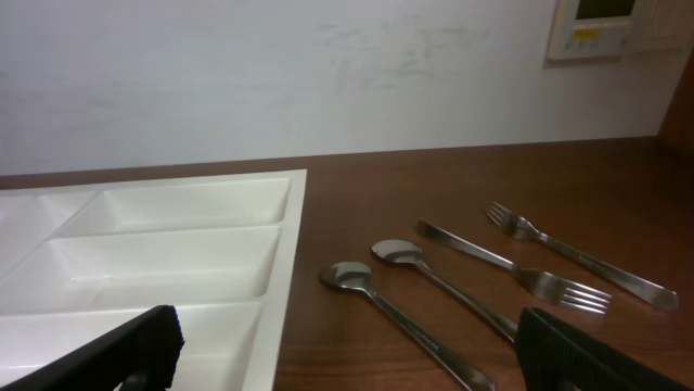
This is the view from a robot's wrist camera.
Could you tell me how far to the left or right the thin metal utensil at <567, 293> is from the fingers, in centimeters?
Right by 20.0 centimeters.

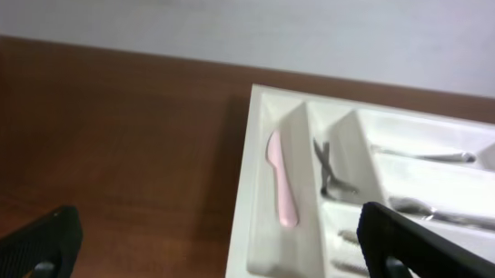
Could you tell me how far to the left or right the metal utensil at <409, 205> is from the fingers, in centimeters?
Right by 25.3 centimeters.

